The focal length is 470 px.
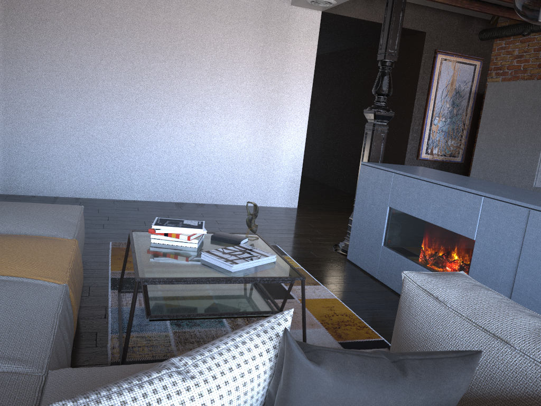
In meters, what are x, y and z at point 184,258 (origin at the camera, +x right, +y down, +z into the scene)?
(-0.41, 0.25, 2.25)

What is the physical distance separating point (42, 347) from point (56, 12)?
4375 mm

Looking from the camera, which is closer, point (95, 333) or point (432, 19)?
point (95, 333)

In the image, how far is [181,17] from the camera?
5142mm

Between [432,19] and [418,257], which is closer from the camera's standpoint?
[418,257]

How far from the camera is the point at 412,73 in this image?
6.35 metres

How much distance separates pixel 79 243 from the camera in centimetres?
275

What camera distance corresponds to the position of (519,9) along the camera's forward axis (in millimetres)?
2451

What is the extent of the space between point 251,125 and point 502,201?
3634 millimetres

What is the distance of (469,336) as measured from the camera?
127 cm

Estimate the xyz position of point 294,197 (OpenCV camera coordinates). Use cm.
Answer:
(31, -10, 603)

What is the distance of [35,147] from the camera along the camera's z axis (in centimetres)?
496

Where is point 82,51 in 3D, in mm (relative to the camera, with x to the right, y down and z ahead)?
(-1967, -1623, 4908)

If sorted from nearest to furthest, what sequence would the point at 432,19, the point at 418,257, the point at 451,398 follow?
the point at 451,398, the point at 418,257, the point at 432,19

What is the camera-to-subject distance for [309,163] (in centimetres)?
948

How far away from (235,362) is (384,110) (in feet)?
11.5

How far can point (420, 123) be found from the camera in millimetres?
6383

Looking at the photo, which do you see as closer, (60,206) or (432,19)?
(60,206)

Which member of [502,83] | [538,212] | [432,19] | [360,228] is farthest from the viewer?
[432,19]

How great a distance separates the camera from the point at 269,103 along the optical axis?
5659 mm

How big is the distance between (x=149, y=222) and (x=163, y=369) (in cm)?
387

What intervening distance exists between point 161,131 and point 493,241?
3.88 m

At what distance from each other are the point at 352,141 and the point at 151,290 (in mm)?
6024
